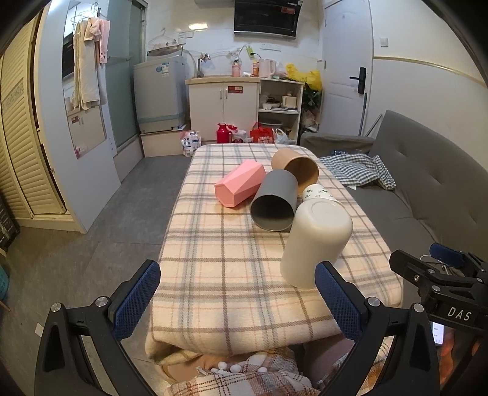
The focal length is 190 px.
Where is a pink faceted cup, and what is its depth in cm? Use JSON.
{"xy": [239, 187], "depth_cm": 32.5}
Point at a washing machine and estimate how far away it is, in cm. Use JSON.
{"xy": [160, 91], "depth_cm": 145.3}
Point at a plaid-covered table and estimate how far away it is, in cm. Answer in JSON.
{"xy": [213, 274], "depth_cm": 23.5}
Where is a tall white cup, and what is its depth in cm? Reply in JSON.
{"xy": [316, 241], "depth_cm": 17.0}
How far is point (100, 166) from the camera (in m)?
1.09
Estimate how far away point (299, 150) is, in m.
0.61
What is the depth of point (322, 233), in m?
0.17
